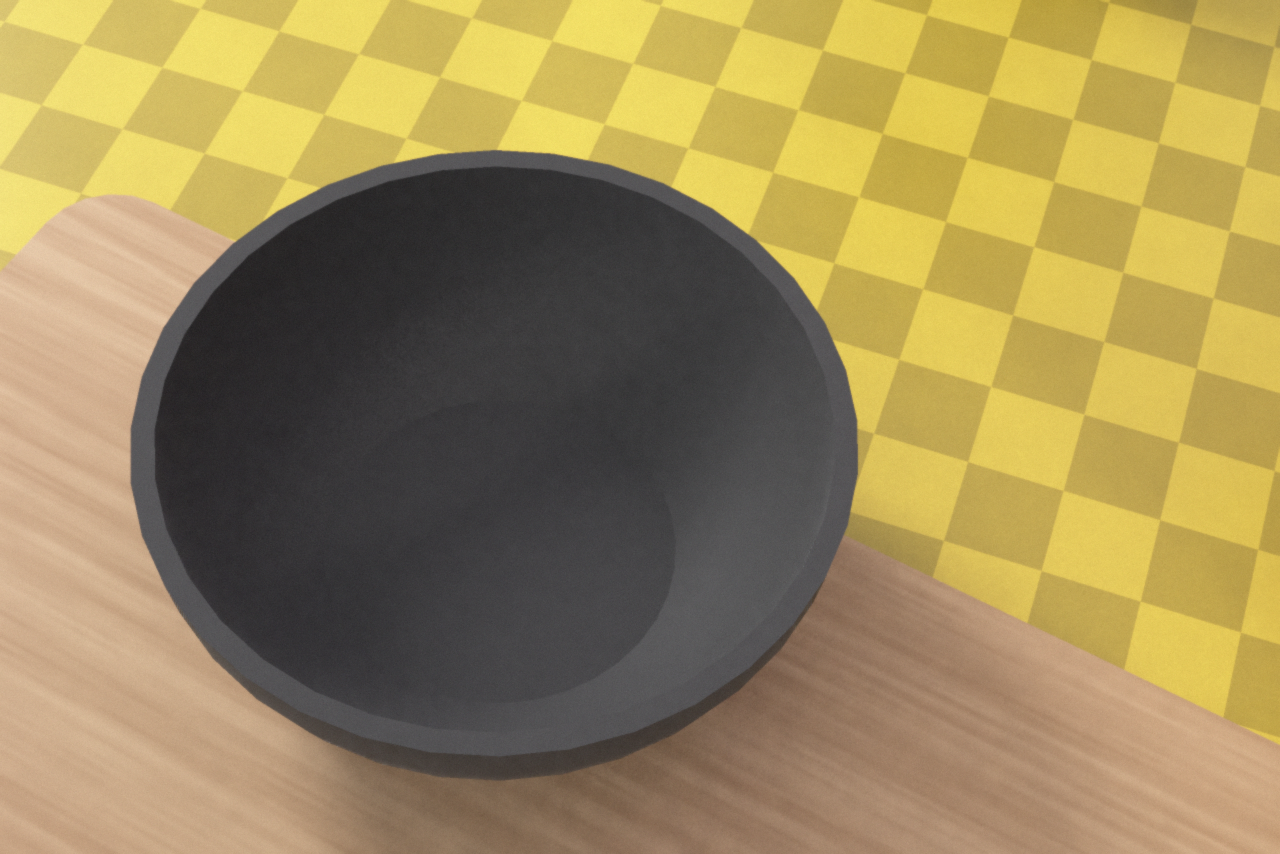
Which one's further back, pixel (1158, 92) or the bowl at (494, 462)?
Pixel (1158, 92)
what is distance of pixel (431, 149) to the camera
(Unit: inches)
13 inches
Guess how far pixel (217, 237) is from the lens. (Unit: inches)
13 inches
